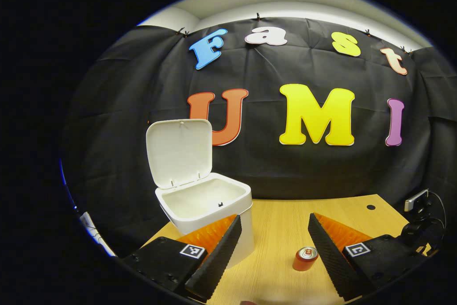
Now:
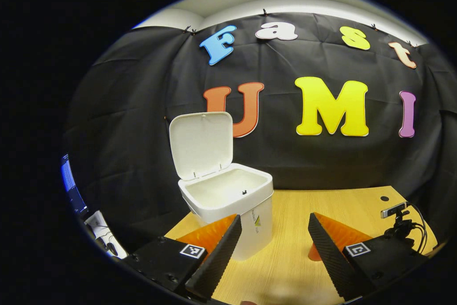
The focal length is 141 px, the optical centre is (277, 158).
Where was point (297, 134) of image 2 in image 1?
[280, 143]
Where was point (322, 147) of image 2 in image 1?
[306, 157]
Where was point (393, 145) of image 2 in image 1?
[380, 154]
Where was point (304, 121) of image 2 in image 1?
[287, 130]
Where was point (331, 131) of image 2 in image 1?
[315, 141]
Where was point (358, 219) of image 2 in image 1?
hidden
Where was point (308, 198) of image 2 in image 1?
[291, 208]
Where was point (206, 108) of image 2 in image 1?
[189, 114]
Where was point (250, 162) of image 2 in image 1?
[231, 171]
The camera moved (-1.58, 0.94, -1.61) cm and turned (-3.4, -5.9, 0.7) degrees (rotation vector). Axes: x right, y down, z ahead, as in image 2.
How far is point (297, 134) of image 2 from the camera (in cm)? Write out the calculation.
Match in image 1: (280, 143)
Lens distortion: small
With the camera's turn undone = (280, 143) rotated by (3.4, 5.9, -0.7) degrees = (294, 134)
Shift in x = 294 - 297 = -3 px, too small to triangulate
Estimated depth ~ 61.1 cm
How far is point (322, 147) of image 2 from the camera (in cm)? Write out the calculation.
Match in image 1: (306, 157)
Lens distortion: small
With the camera's turn undone = (306, 157) rotated by (3.4, 5.9, -0.7) degrees = (322, 148)
Shift in y = 148 - 147 = 1 px, too small to triangulate
Estimated depth ~ 61.6 cm
